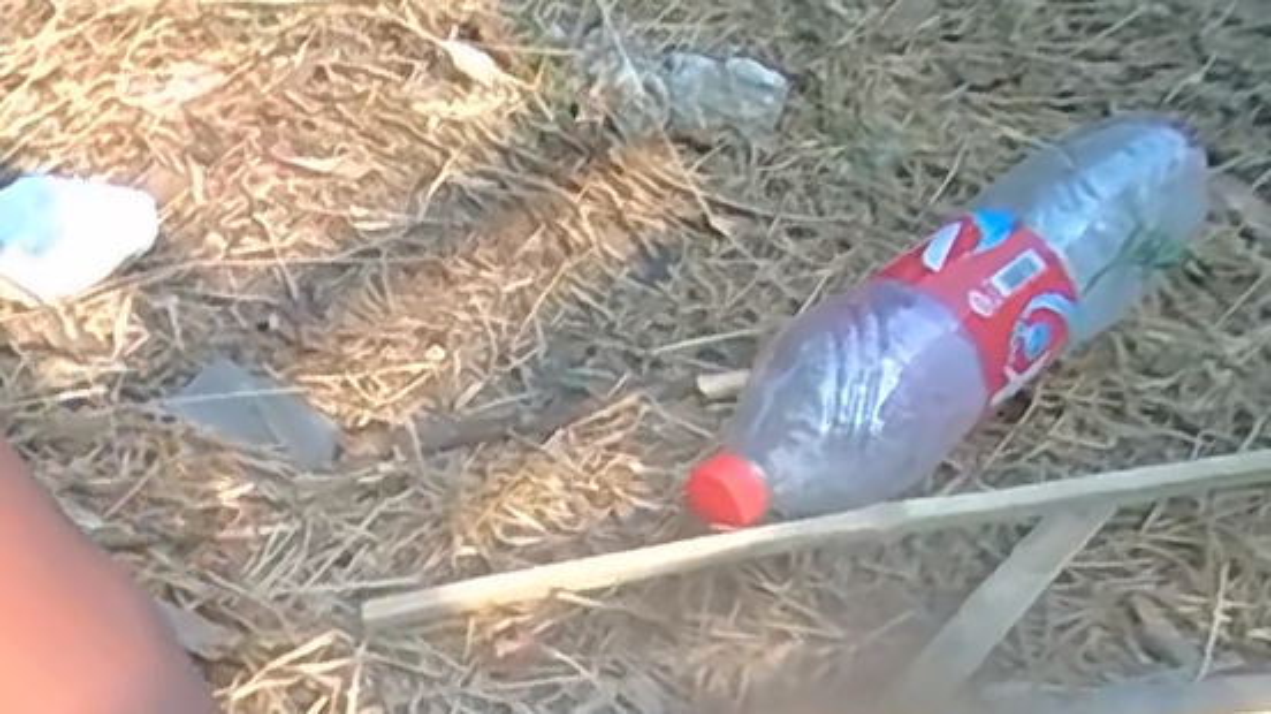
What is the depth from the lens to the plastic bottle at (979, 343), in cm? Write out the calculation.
Opposite edges: (706, 523), (1185, 130)
True span across the line of sight: about 28.0 cm
Span in the image = sqrt((1185 - 706)^2 + (523 - 130)^2) = 620 px
Focal length: about 1340 px
Distance from the camera = focal length * true span / span in the image = 1340 * 28.0 / 620 = 60.5 cm
